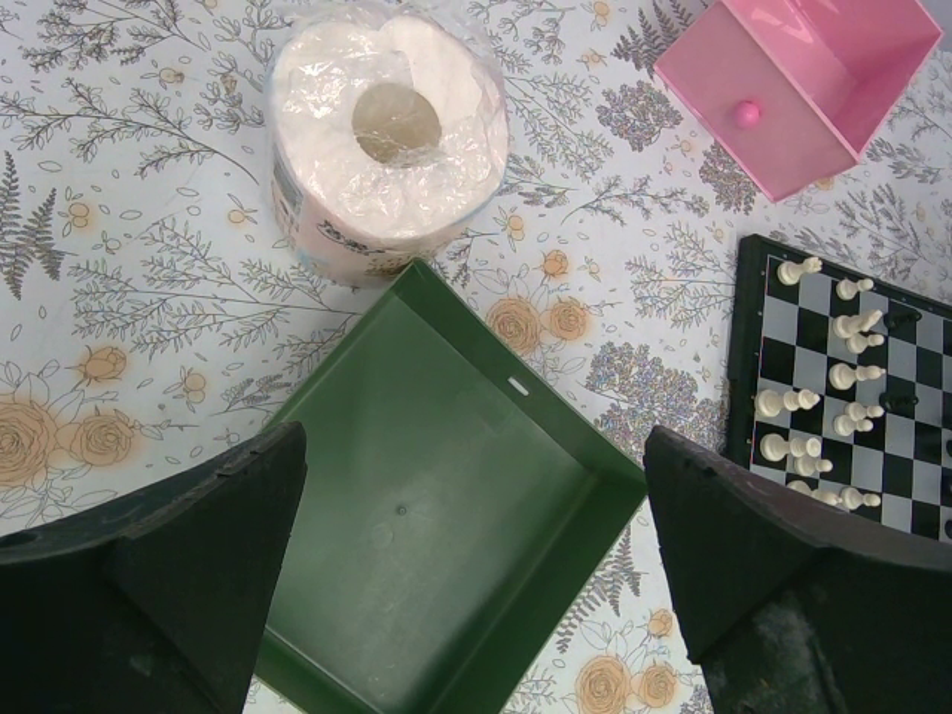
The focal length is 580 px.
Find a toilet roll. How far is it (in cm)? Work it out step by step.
Pixel: (388, 115)
Opposite edges: (273, 145), (508, 141)
Size in the image = √((508 − 273)² + (145 − 141)²) = 235 px
Real size ≈ 10.5 cm
Distance from the camera = focal length × real size / size in the image = 580 × 10.5 / 235 = 25.9 cm
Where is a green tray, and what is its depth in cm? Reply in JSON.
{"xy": [464, 502], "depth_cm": 35.1}
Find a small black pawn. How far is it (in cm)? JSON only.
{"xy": [894, 320], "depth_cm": 47.0}
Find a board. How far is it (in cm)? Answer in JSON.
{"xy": [784, 345], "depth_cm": 42.9}
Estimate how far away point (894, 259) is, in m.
0.51
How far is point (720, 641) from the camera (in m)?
0.10
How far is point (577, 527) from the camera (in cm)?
35.9
